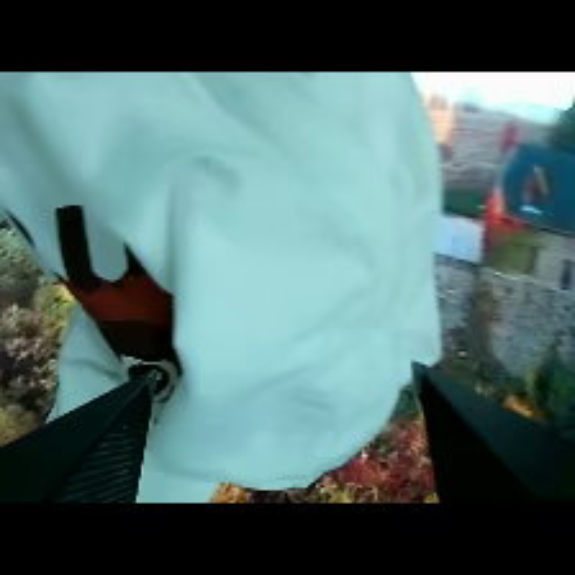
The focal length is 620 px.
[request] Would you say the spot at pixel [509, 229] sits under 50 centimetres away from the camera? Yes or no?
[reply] Yes
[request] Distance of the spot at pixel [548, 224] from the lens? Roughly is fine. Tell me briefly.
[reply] 34 centimetres, roughly.
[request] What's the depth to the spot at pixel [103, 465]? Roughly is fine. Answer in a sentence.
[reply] I'd estimate 9 centimetres.
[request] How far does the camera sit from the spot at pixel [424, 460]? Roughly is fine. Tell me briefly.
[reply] About 35 centimetres from the camera.
